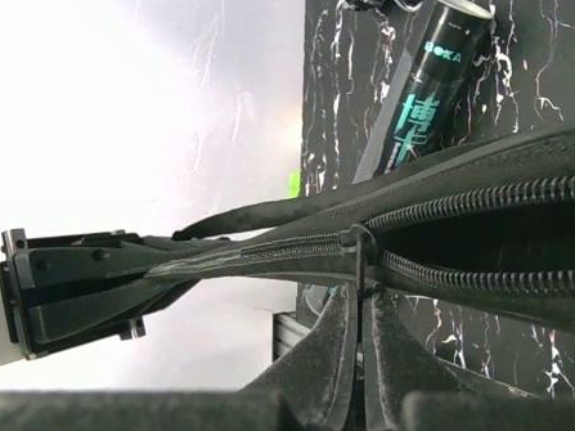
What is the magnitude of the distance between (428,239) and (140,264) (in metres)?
0.258

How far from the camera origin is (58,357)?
824 millimetres

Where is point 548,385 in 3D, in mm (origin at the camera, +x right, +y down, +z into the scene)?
(220, 143, 440)

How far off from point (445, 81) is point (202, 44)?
483mm

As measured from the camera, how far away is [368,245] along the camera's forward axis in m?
0.158

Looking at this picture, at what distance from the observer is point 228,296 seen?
0.922 metres

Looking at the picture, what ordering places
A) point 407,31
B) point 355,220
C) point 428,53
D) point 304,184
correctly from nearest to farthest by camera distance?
point 355,220 → point 428,53 → point 407,31 → point 304,184

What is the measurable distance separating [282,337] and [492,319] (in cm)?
50.3

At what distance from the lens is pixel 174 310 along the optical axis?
2.913 ft

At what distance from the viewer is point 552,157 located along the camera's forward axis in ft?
0.391

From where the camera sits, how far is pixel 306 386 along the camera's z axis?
0.080 m

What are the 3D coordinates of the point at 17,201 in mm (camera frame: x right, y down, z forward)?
(-356, -19, 799)

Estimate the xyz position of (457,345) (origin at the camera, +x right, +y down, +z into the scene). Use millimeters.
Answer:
(173, 133, 547)

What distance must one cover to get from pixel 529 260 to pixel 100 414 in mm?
120

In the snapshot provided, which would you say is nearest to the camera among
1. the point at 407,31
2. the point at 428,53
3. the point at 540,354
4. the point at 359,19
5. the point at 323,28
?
the point at 540,354

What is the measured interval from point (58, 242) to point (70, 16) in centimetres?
53.1

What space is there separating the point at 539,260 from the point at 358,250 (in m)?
0.050

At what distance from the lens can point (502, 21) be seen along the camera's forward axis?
496 millimetres

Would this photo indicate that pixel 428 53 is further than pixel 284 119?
No

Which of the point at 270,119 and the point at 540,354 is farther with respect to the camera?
the point at 270,119

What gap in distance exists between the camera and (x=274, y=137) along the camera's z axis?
0.939m

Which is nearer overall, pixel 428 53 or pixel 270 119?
pixel 428 53

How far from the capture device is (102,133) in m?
0.836
